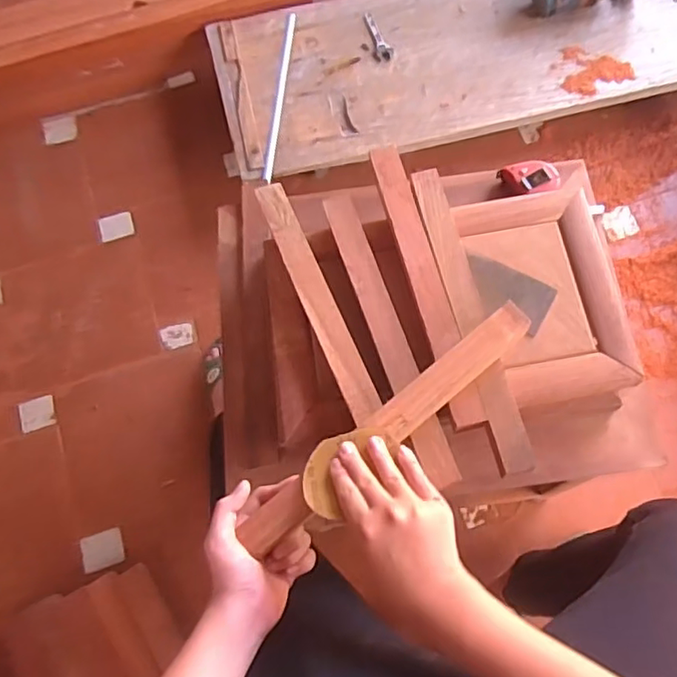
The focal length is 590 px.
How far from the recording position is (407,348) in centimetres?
59.1

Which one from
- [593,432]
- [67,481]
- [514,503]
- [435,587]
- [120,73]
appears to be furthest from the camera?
[120,73]

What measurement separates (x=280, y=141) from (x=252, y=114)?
0.323 feet

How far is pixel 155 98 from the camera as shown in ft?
5.078

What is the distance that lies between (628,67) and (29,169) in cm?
141.4

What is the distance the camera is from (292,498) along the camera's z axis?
523 millimetres

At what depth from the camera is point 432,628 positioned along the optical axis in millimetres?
430

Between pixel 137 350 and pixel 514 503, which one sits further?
pixel 137 350

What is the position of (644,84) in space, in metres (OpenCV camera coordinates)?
(0.669, -0.555, 1.249)

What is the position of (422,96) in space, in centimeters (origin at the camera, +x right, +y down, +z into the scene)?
(18.6, -52.7, 129.4)

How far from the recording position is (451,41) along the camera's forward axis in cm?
134.9

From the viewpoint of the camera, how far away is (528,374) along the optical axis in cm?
60.1

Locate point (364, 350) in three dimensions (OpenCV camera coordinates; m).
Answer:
(0.028, 0.013, 0.598)

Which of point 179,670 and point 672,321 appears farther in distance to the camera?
point 672,321

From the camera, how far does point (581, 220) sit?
0.646 metres

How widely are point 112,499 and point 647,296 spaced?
1.148m

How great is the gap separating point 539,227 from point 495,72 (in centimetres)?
79.8

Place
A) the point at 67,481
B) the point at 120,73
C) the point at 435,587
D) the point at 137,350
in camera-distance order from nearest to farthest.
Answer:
the point at 435,587 < the point at 67,481 < the point at 137,350 < the point at 120,73

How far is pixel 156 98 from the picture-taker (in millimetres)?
1546

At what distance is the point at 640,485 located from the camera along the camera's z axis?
1046 mm

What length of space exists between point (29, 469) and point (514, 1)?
1.448 metres

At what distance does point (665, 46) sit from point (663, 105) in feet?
0.431
